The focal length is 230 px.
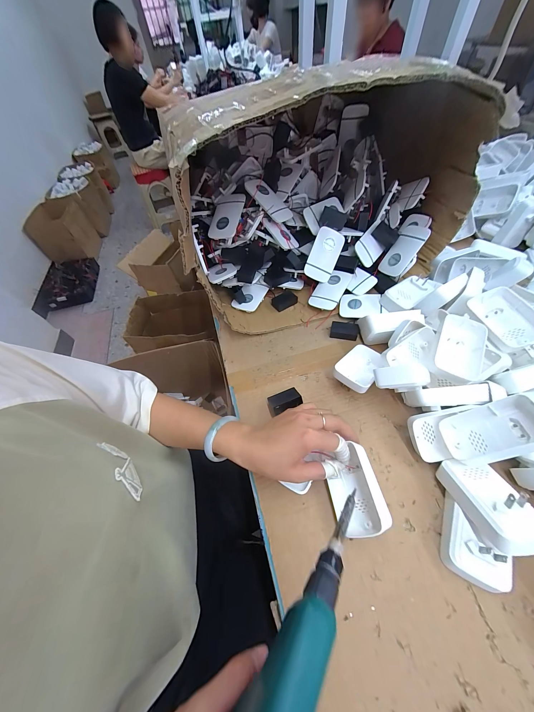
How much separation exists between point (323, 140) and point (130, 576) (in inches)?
30.57

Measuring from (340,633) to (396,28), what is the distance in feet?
10.031

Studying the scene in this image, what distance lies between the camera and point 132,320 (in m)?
1.099

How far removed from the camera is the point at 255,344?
46.0 centimetres

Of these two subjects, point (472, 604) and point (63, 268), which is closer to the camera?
point (472, 604)

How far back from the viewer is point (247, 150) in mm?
501

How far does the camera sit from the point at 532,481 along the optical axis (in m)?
0.266

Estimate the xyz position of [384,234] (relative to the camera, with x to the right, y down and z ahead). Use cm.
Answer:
(24.5, -25.3, 49.0)

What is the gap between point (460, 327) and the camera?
13.89 inches

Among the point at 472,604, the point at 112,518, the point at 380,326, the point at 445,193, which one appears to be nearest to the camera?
the point at 112,518

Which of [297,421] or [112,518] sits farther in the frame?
[297,421]

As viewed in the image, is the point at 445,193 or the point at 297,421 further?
the point at 445,193

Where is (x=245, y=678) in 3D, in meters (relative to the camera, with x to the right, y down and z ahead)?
(-0.016, 0.234, 0.170)

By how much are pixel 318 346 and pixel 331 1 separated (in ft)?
2.682

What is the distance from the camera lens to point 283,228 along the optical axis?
0.472m

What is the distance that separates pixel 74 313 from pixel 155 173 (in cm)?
126.1

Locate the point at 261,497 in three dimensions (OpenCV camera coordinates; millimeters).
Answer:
(-8, 188, 311)

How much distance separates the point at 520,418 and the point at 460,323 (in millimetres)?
145

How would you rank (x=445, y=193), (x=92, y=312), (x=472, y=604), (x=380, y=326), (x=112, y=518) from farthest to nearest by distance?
(x=92, y=312) > (x=445, y=193) > (x=380, y=326) > (x=472, y=604) > (x=112, y=518)

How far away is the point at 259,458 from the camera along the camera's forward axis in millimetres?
269

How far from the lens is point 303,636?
0.142 m

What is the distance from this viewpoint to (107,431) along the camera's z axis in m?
0.251

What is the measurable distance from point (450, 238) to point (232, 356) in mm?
478
